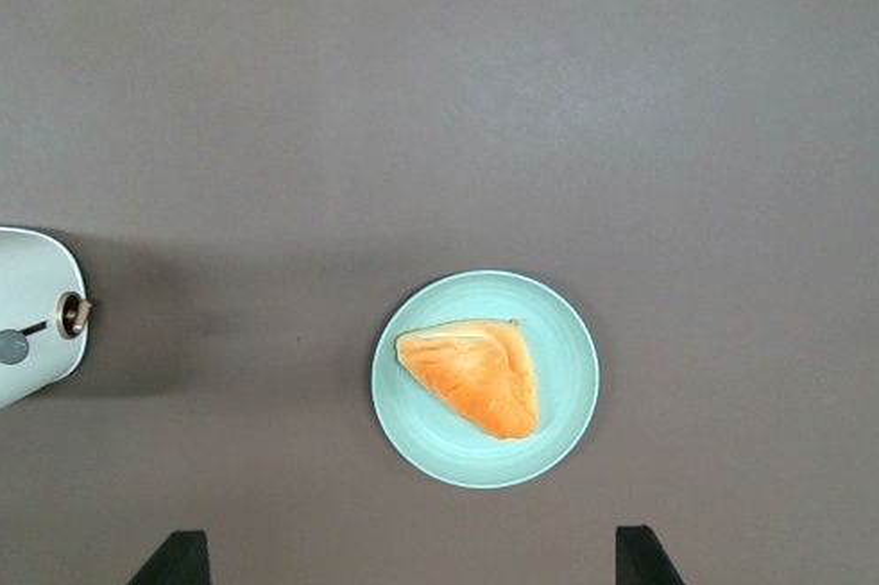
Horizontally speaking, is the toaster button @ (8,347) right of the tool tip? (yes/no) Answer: No.
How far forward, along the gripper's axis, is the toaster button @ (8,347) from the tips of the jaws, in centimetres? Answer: 30.3 cm.
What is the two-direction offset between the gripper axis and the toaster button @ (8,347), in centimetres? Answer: 29.8 cm left, 2.8 cm down.
